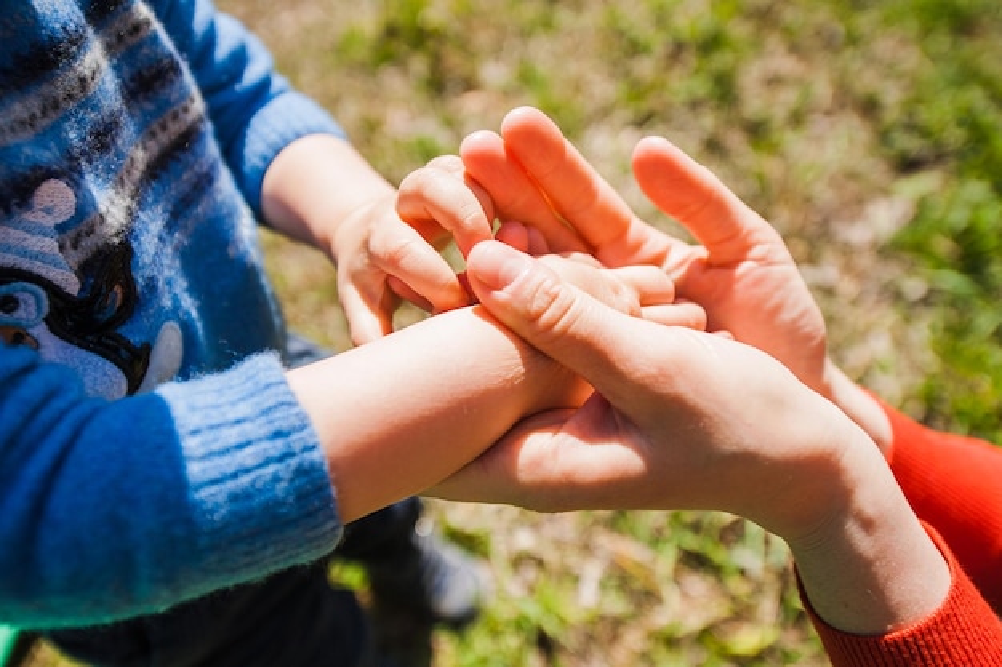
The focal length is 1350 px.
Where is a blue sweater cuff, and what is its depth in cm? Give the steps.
Position in the image: (252, 472)
Edges: (226, 371), (276, 568)
Apparent span = √((276 - 226)² + (568 - 371)²) = 203 px
True span ≈ 6.3 cm
Distance from the camera = focal length × true span / apparent span = 1350 × 6.3 / 203 = 41.9 cm
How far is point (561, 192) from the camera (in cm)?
55.5
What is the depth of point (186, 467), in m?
0.411
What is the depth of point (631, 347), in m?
0.463
